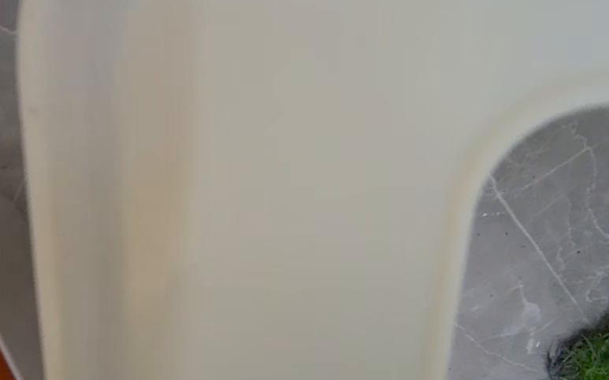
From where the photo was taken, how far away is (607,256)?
11.79 inches

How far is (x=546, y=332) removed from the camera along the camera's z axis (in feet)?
0.96

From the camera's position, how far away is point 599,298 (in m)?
0.30

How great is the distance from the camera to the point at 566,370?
0.30 m

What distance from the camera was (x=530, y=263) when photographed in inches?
11.25
